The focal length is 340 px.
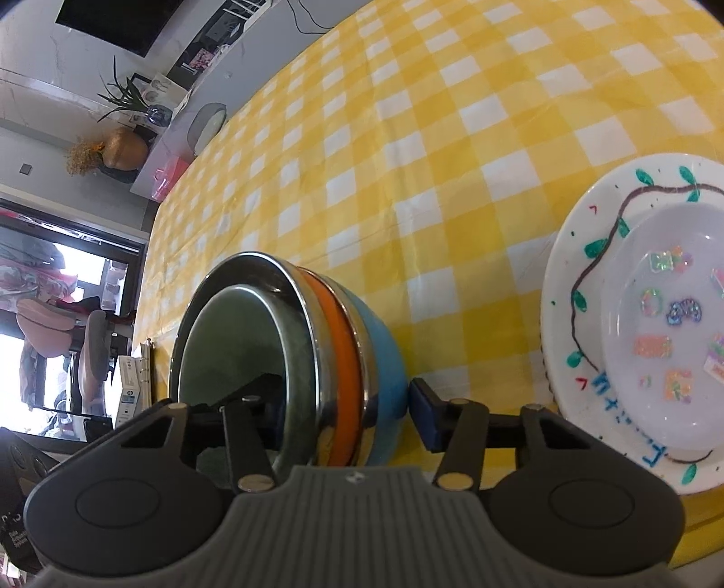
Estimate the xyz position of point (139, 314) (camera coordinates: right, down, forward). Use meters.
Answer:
(-0.454, 0.020, 0.601)

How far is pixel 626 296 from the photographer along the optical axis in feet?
0.356

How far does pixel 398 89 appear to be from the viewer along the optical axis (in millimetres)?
247

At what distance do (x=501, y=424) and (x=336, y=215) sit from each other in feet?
0.690

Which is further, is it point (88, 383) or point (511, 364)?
point (88, 383)

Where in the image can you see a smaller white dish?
(670, 325)

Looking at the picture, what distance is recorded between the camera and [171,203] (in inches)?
24.05

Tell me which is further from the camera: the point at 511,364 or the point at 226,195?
the point at 226,195

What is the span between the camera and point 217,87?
56.56 inches

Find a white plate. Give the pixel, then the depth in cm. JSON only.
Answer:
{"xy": [584, 253], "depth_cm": 12.4}

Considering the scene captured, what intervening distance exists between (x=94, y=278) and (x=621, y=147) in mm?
3635

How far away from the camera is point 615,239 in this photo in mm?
116

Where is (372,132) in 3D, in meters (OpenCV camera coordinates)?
(0.012, -0.142, 0.255)

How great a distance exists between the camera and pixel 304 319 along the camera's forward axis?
0.114m

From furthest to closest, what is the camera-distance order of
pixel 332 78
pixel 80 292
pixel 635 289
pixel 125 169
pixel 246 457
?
pixel 80 292, pixel 125 169, pixel 332 78, pixel 635 289, pixel 246 457

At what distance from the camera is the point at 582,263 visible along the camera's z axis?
0.124 m

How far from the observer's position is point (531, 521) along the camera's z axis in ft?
0.141

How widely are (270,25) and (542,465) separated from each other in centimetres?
177.3

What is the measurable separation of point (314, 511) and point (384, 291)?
0.172 m
